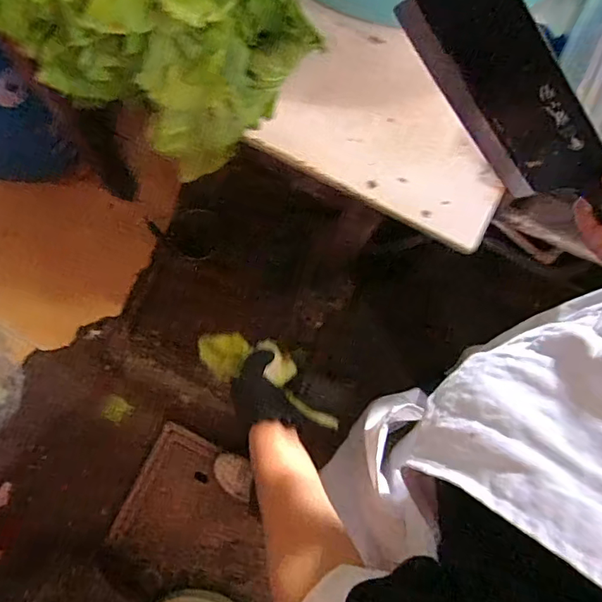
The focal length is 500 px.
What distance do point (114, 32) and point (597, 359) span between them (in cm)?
51.4

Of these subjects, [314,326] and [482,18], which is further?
[314,326]

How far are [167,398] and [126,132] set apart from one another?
2.282 feet

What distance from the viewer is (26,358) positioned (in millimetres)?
1209

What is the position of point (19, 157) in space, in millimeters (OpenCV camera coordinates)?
(-701, -357, 1203)

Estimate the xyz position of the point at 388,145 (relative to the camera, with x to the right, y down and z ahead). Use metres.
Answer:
(0.109, -0.195, 0.621)

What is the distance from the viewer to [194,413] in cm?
134.7

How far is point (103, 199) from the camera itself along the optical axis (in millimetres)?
1337

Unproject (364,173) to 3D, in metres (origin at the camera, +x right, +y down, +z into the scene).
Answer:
(0.078, -0.158, 0.613)

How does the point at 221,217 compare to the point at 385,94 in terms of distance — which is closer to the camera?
the point at 385,94

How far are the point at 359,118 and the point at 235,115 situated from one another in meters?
0.158

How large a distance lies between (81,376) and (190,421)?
30.6 centimetres

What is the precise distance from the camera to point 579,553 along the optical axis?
168 mm

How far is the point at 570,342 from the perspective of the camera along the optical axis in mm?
255

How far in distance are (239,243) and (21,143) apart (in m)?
0.575

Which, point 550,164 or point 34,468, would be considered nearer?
point 550,164

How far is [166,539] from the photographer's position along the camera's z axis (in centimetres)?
122.0

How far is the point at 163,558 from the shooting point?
1.206 meters

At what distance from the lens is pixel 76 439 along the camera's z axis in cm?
129.7

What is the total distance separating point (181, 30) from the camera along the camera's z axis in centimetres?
51.8

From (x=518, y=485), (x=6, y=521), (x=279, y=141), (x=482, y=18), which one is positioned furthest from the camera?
(x=6, y=521)

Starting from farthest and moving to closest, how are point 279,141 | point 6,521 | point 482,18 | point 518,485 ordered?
point 6,521, point 279,141, point 482,18, point 518,485

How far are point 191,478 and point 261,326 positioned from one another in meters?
0.443
